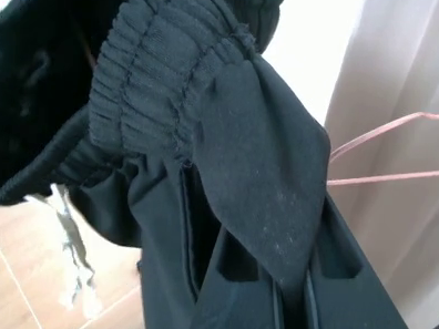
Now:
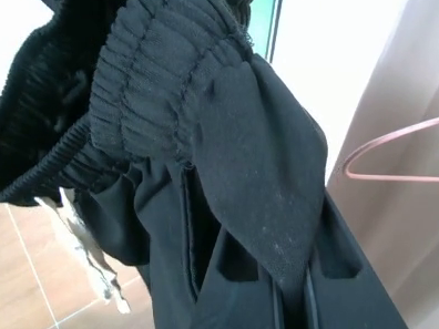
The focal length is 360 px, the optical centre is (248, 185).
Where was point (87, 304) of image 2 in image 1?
[80, 325]
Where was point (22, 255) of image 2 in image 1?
[11, 282]
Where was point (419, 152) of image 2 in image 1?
[395, 144]
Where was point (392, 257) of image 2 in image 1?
[380, 249]
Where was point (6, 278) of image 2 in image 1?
out of view
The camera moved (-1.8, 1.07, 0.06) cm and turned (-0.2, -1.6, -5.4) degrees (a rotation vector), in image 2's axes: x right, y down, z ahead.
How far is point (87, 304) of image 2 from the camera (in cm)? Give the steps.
In image 1: (80, 325)
Lens distortion: small
Without the rotation = (80, 325) rotated by (0.2, 1.6, 5.4) degrees = (80, 306)
Disparity in x = 80 − 87 = -7 px, too small to triangulate
Depth ≈ 116.2 cm
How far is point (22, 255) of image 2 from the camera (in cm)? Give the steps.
In image 1: (11, 282)
Lens distortion: small
Without the rotation = (11, 282) rotated by (0.2, 1.6, 5.4) degrees = (18, 257)
Disparity in x = 18 − 22 = -4 px, too small to triangulate
Depth ≈ 123.9 cm
